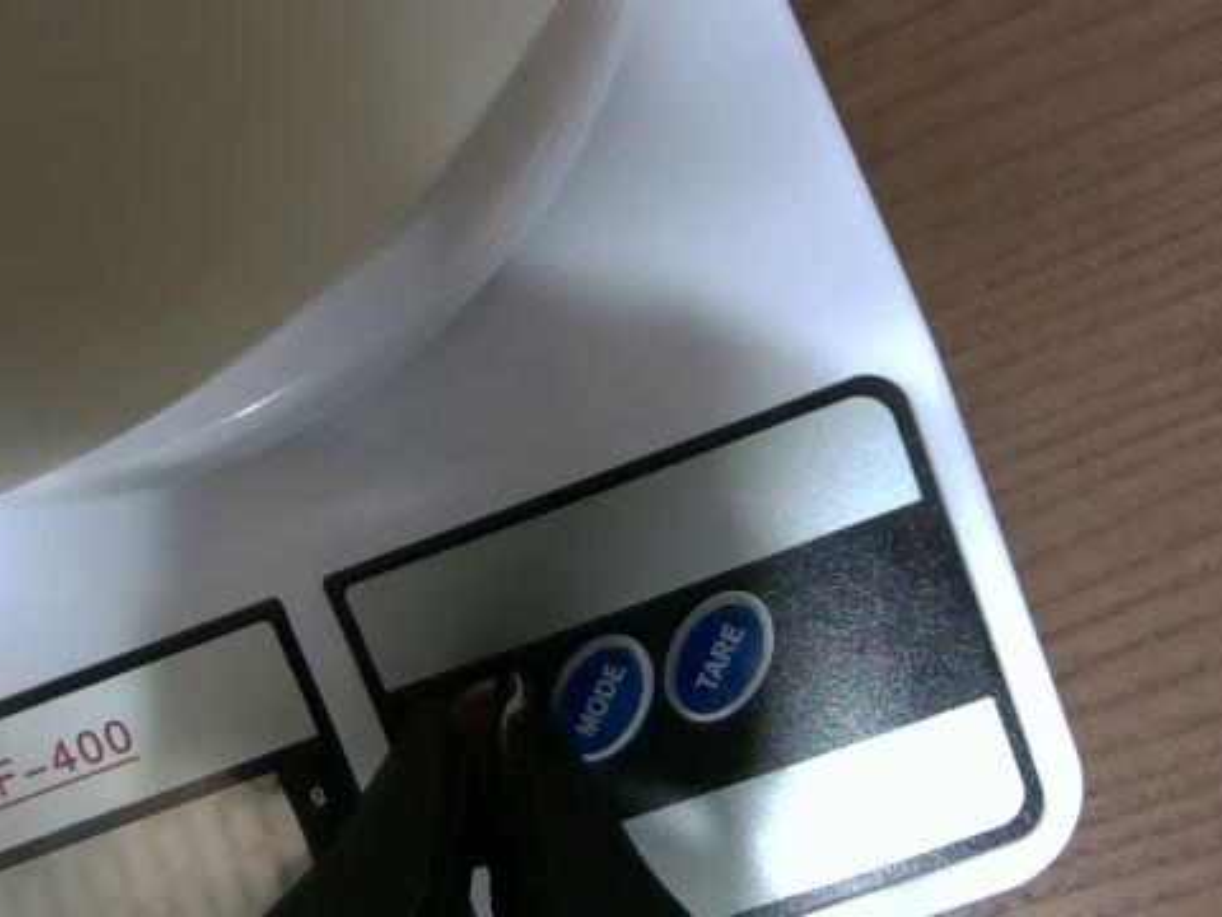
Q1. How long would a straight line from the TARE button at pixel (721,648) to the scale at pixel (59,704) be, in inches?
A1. 3.0 inches

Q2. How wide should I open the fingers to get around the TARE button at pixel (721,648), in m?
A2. 0.011 meters

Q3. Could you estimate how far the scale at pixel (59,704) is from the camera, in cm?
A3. 9.7 centimeters

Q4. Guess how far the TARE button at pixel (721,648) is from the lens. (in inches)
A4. 3.7 inches

